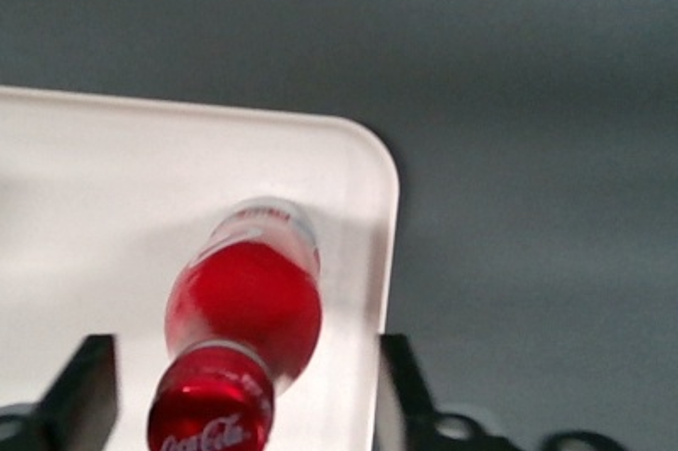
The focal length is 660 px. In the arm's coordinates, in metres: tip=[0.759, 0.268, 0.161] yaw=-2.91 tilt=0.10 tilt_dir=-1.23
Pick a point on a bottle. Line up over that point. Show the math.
Bottle: pixel (239, 324)
Going straight down, the gripper lands at: (237, 362)
Offset right in the image ≈ -0.001 m
Offset up in the image ≈ 0.002 m
Image right, in the arm's axes = (cos(yaw), sin(yaw)) = (cos(-2.91), sin(-2.91)) = (-0.973, -0.230)
Image up, in the arm's axes = (-sin(yaw), cos(yaw)) = (0.230, -0.973)
Move = offset right · image right + offset up · image up = -0.001 · (-0.973, -0.230) + 0.002 · (0.230, -0.973) = (0.001, -0.002) m
Goal = tip + move = (0.759, 0.268) + (0.001, -0.002) = (0.760, 0.266) m
Length of the move = √(0.001² + (-0.002)²) = 0.002 m
Lined up to begin with (within 0.02 m)? 0.002 < 0.02, so yes
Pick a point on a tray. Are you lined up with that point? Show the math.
Tray: pixel (34, 221)
Going straight down, the gripper lands at: (237, 362)
Offset right in the image ≈ -0.112 m
Offset up in the image ≈ 0.011 m
Image right, in the arm's axes = (cos(yaw), sin(yaw)) = (cos(-2.91), sin(-2.91)) = (-0.973, -0.230)
Image up, in the arm's axes = (-sin(yaw), cos(yaw)) = (0.230, -0.973)
Move = offset right · image right + offset up · image up = -0.112 · (-0.973, -0.230) + 0.011 · (0.230, -0.973) = (0.112, 0.015) m
Goal = tip + move = (0.759, 0.268) + (0.112, 0.015) = (0.871, 0.283) m
Length of the move = √(0.112² + 0.015²) = 0.113 m
Lined up (within 0.02 m)? 0.113 ≥ 0.02, so no
